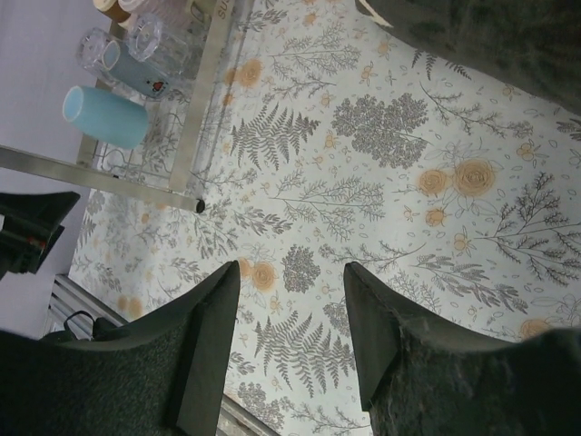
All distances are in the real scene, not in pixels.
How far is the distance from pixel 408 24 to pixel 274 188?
26.9 cm

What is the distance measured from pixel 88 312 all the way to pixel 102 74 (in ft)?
1.491

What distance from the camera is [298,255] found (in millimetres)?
468

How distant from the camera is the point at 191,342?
80 millimetres

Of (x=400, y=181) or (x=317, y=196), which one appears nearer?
(x=400, y=181)

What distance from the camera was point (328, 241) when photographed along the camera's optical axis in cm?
44.8

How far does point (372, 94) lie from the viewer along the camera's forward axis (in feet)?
1.441

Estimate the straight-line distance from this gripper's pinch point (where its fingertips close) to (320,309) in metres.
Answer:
0.309

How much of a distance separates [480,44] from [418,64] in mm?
172

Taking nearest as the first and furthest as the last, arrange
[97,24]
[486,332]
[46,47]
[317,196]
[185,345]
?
[185,345] → [486,332] → [317,196] → [46,47] → [97,24]

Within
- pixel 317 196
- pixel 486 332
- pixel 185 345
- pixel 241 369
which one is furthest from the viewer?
pixel 241 369

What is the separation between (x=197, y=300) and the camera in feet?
0.322

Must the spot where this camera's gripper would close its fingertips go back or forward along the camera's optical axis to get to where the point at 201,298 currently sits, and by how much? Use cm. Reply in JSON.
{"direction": "back", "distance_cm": 5.0}

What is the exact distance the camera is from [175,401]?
70 millimetres

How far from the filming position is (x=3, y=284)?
0.720 meters

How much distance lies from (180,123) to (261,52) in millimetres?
194

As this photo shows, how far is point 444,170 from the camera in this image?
38.4 cm

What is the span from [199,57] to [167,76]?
55 millimetres

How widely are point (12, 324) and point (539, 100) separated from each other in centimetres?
99.3

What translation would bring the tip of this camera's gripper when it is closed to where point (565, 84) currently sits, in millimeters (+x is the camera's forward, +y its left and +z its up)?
(80, -178, 109)

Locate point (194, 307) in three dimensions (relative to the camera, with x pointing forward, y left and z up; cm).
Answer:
(9.2, 2.6, -2.2)

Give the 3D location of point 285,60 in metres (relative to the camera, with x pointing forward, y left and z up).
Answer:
(0.519, 0.012, 0.237)

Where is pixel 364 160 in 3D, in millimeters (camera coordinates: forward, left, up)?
(435, -86, 76)

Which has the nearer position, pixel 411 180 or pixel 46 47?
pixel 411 180

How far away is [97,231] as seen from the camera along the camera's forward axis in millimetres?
730

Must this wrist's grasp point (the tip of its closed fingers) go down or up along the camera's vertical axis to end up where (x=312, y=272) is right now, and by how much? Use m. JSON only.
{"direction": "down", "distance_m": 0.045}

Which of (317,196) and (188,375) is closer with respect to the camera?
(188,375)
